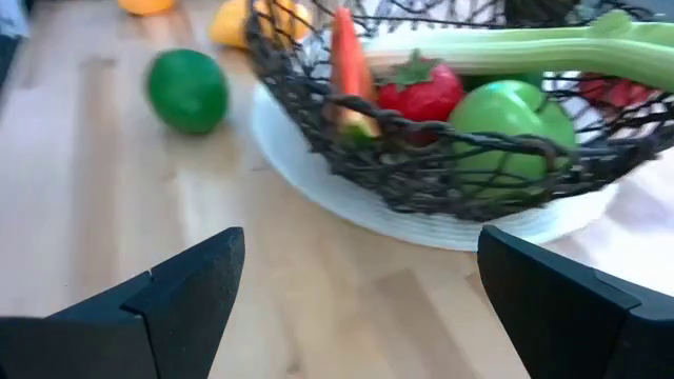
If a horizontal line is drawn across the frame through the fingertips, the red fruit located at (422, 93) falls above it.
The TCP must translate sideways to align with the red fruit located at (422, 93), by 52 mm to the right.
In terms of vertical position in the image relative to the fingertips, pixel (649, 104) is further up.
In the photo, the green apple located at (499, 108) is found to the right of the gripper.
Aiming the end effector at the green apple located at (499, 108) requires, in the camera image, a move up.
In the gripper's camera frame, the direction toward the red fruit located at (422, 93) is up.
